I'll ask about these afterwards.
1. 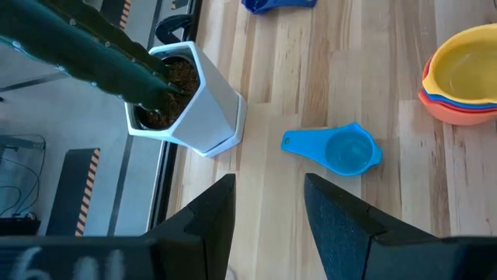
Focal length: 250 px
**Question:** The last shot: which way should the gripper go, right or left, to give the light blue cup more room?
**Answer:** left

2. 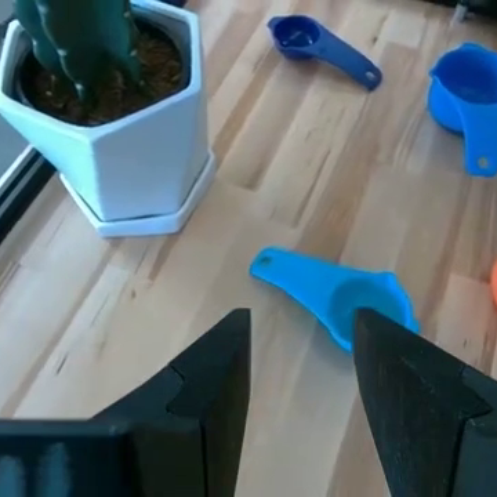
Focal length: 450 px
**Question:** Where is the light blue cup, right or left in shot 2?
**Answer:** right

